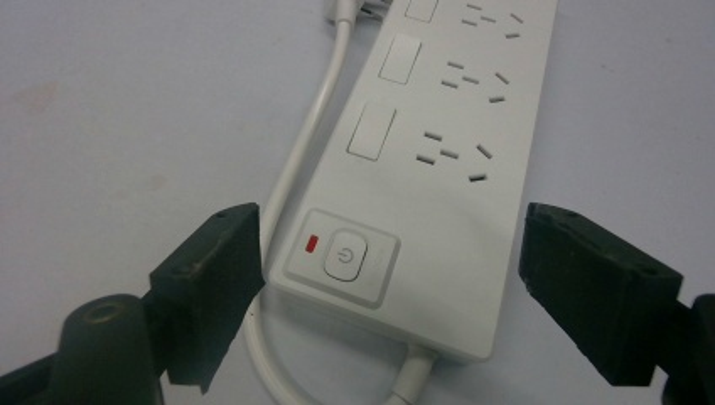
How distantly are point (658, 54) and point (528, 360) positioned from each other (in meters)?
0.20

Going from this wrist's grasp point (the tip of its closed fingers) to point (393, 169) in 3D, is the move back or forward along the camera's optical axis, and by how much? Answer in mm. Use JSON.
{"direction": "forward", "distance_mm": 43}

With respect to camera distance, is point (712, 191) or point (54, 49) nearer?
point (712, 191)

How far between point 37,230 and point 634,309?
0.22 m

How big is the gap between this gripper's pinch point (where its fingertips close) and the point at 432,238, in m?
0.04

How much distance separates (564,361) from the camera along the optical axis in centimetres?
15.1

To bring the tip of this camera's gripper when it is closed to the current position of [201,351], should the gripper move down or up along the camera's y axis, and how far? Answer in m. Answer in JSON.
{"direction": "down", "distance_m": 0.021}

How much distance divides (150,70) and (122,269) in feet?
0.37

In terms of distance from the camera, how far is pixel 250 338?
146mm

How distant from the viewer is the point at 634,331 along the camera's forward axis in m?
0.07

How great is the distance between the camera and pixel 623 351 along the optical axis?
0.225ft

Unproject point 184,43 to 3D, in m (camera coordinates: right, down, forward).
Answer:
(-0.100, -0.092, 0.211)

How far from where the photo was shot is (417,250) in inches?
5.57

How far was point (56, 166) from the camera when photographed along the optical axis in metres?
0.18

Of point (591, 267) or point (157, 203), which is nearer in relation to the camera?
point (591, 267)

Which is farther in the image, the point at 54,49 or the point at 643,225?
the point at 54,49

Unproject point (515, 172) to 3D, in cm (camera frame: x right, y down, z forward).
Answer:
(6.8, -1.2, 15.7)

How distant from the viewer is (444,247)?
0.14m

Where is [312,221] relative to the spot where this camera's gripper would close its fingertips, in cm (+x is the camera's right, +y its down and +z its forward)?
(-2.6, 0.1, 3.1)

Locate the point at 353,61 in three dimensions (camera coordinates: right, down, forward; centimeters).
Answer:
(-0.2, -8.0, 21.0)

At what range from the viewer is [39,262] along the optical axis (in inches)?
6.24

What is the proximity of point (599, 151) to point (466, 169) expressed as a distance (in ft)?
0.29

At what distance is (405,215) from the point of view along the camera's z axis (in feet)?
0.48

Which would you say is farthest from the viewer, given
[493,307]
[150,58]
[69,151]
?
[150,58]

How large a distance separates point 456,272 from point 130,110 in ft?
0.59

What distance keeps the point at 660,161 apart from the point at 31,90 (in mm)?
335

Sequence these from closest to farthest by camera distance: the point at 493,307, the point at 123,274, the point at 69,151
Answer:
the point at 493,307, the point at 123,274, the point at 69,151
